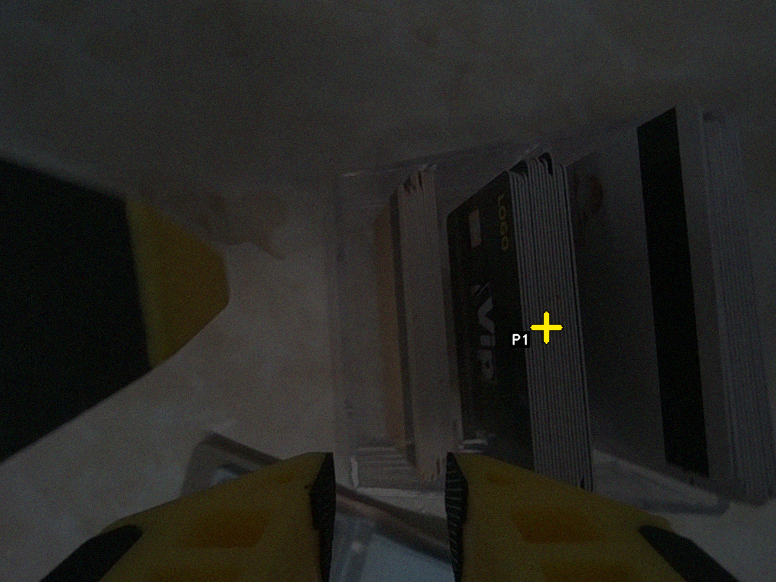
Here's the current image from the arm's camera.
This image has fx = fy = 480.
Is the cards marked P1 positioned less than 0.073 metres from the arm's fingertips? yes
